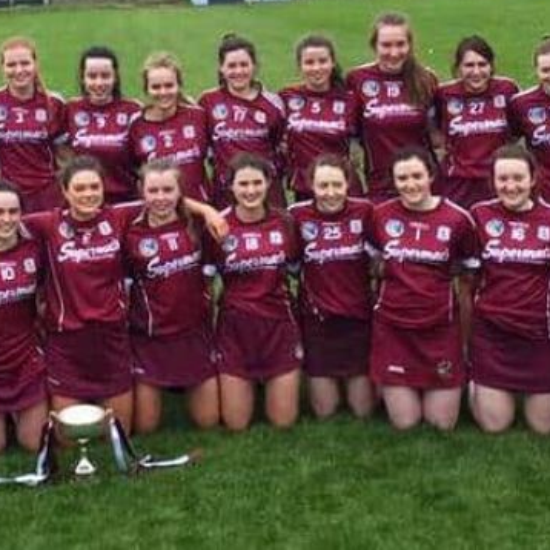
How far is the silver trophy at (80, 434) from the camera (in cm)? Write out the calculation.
Edge pixels: (81, 403), (81, 477)
Real span ≈ 32.1 cm
Apparent span = 477 - 403 = 74 px
Focal length ≈ 1250 px
Depth = focal length * real span / apparent span = 1250 * 32.1 / 74 = 542.2 cm
